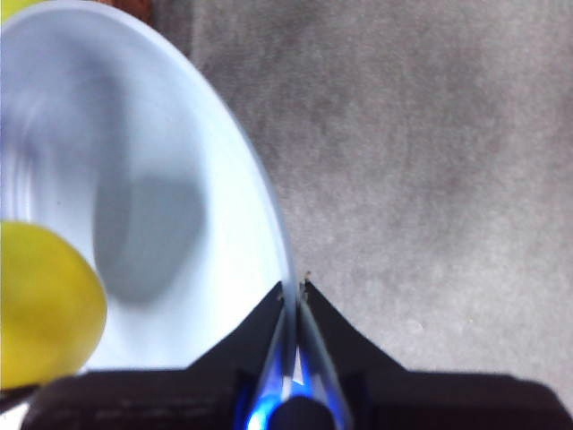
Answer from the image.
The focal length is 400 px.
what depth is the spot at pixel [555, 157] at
approx. 7.4 inches

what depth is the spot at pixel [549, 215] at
approx. 7.5 inches

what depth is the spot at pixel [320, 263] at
approx. 10.1 inches

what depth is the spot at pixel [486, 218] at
approx. 8.1 inches

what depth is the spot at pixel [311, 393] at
approx. 4.2 inches

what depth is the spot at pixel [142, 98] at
approx. 6.3 inches

